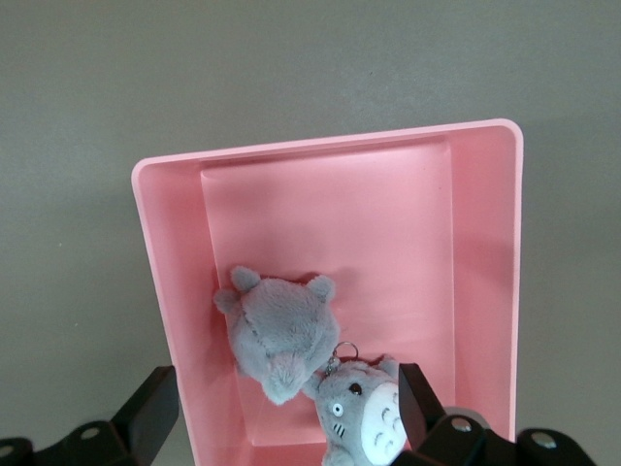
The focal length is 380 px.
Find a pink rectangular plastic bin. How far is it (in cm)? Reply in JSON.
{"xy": [406, 214], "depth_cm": 33.1}
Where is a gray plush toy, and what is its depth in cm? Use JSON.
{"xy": [281, 322], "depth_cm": 29.1}
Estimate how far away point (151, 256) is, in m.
0.249
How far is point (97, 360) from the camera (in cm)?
37.9
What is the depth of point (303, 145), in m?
0.228
